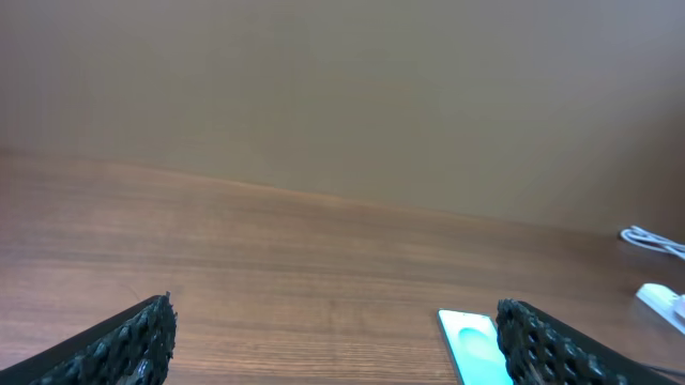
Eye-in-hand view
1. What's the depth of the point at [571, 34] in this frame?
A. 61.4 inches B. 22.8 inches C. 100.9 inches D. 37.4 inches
B
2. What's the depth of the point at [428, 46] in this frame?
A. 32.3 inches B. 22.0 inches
B
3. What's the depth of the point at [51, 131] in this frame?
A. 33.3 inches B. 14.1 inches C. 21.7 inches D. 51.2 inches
C
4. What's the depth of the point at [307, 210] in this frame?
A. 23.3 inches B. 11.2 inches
A
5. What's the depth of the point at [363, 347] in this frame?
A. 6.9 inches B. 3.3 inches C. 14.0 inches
C
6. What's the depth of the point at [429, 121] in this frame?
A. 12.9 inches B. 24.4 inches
B
